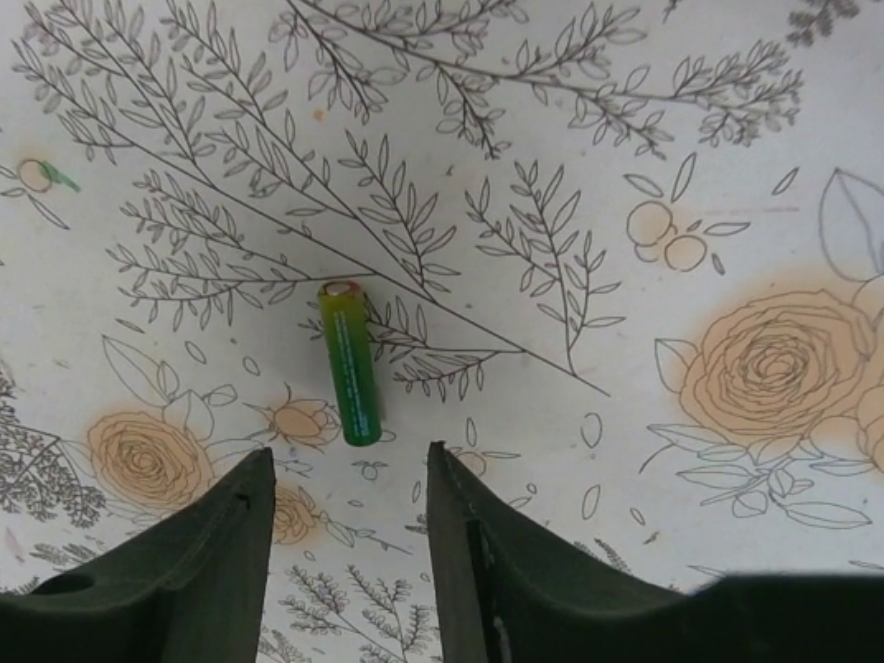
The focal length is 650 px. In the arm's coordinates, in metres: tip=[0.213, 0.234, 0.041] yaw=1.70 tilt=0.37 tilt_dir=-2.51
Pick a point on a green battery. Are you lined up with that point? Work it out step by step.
Green battery: at (340, 297)
Where the gripper would land: (365, 418)
Offset right in the image ~ -0.007 m
Offset up in the image ~ 0.032 m
Image right, in the arm's axes = (cos(yaw), sin(yaw)) = (cos(1.70), sin(1.70)) = (-0.129, 0.992)
Image up, in the arm's axes = (-sin(yaw), cos(yaw)) = (-0.992, -0.129)
Move = offset right * image right + offset up * image up = -0.007 * (-0.129, 0.992) + 0.032 * (-0.992, -0.129) = (-0.031, -0.011) m
Goal = tip + move = (0.213, 0.234) + (-0.031, -0.011) = (0.182, 0.223) m
Length of the move = sqrt((-0.031)**2 + (-0.011)**2) = 0.033 m
Lined up (within 0.02 m)? 0.033 >= 0.02, so no
